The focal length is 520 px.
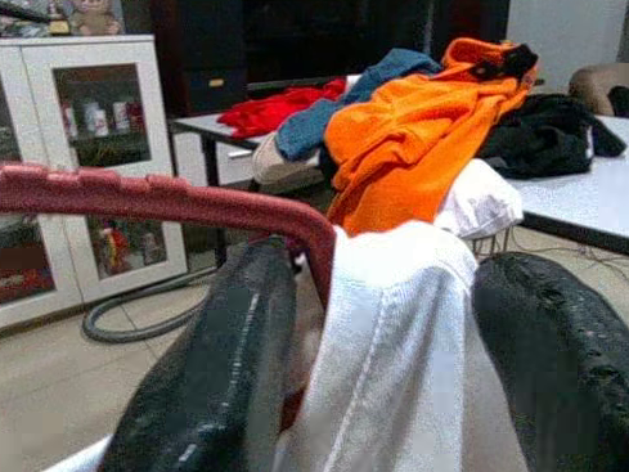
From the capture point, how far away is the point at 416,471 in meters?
0.100

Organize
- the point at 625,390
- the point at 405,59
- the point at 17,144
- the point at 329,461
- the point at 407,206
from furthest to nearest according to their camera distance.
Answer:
the point at 17,144, the point at 405,59, the point at 407,206, the point at 329,461, the point at 625,390

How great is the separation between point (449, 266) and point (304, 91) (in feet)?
3.522

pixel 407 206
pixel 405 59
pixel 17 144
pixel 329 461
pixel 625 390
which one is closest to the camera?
pixel 625 390

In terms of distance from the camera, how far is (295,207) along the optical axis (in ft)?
0.309

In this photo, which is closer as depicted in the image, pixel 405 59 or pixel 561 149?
pixel 561 149

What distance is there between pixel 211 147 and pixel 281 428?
43.55 inches

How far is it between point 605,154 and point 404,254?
0.779 meters

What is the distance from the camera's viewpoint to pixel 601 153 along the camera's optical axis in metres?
0.754

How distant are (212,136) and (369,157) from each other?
49.5cm

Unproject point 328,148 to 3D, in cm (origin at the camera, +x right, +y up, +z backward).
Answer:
(2.1, 12.7, -74.7)

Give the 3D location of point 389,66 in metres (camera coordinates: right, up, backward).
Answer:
(0.127, 0.288, -0.862)

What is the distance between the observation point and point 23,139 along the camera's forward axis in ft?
4.860

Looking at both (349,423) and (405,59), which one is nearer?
(349,423)

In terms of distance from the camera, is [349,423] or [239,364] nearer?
[239,364]

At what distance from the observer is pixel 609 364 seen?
6.0cm

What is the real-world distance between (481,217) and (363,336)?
1.752ft

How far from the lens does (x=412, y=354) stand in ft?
0.326

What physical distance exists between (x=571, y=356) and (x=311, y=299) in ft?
0.169

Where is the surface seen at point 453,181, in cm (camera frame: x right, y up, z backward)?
(17.1, 6.6, -62.2)

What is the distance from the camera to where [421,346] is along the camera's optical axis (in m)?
0.099

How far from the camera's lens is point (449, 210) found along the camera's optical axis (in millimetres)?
619

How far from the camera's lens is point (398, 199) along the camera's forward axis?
0.642 m
